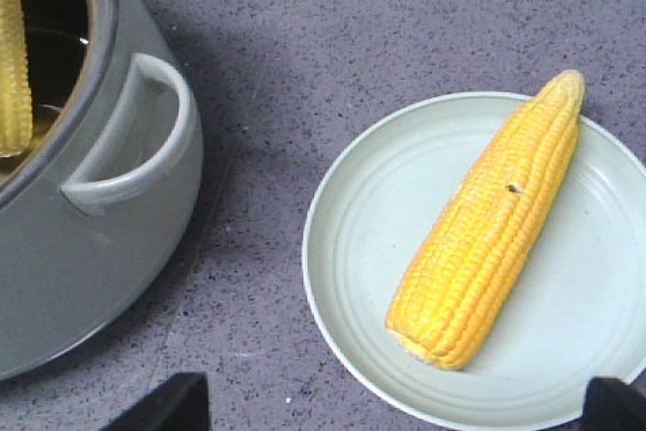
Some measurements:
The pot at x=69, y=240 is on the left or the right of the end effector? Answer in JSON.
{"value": "left"}

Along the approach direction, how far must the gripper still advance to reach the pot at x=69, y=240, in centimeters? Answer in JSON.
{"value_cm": 17.0}

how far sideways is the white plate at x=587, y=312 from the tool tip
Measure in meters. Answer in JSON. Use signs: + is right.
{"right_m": 0.100}

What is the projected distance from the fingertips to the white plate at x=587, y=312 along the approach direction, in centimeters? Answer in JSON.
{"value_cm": 21.9}

